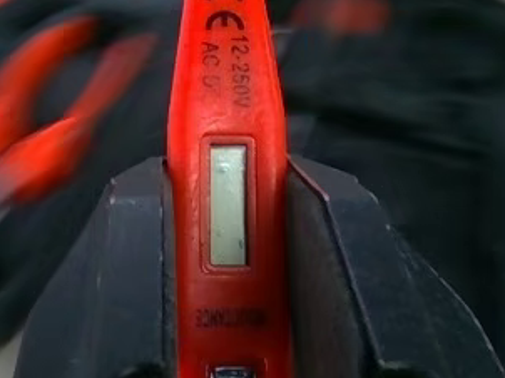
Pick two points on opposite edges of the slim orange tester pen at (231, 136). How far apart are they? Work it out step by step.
Actual size ~ 1.6 cm
Endpoints: (168, 138), (284, 136)
Size in the image = sqrt((284 - 168)**2 + (138 - 136)**2) = 116 px
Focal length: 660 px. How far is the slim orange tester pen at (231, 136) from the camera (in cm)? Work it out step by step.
Depth = focal length * actual size / size in the image = 660 * 1.6 / 116 = 9.1 cm
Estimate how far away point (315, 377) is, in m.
0.07
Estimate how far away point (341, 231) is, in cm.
7.3
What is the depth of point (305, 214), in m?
0.08
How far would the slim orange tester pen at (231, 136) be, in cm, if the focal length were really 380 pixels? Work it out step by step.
Depth = focal length * actual size / size in the image = 380 * 1.6 / 116 = 5.2 cm
